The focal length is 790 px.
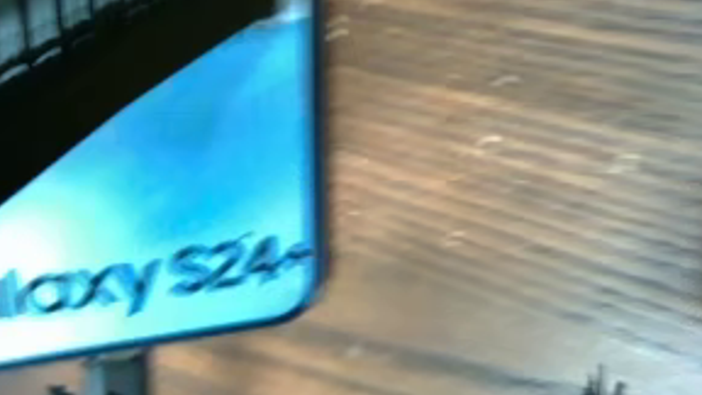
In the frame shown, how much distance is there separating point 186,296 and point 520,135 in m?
0.07

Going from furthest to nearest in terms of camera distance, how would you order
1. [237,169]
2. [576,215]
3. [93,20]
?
[237,169] > [576,215] > [93,20]

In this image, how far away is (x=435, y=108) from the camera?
0.13m

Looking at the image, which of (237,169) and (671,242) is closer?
(671,242)

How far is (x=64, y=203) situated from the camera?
0.14 meters

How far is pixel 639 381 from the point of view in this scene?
0.407 ft

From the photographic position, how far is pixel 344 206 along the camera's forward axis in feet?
0.49

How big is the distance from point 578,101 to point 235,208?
6.4 cm

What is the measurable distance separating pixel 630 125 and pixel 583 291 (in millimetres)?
28

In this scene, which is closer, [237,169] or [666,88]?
[666,88]

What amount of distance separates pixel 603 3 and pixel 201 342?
0.394 feet

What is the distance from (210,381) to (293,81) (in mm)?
83

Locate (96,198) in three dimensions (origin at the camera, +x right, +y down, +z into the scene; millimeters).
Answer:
(-44, 0, 138)

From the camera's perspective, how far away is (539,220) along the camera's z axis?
126mm

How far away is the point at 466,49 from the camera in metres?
0.13

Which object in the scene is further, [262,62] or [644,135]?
[262,62]

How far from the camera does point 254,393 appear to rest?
0.18m

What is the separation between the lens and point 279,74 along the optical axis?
13.9 cm

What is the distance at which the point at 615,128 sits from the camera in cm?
11.5

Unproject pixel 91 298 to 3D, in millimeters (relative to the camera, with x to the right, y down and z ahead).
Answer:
(-45, 17, 140)

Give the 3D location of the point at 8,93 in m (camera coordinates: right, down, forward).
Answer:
(-0.040, -0.012, 0.092)

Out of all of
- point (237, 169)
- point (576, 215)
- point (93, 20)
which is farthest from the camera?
point (237, 169)
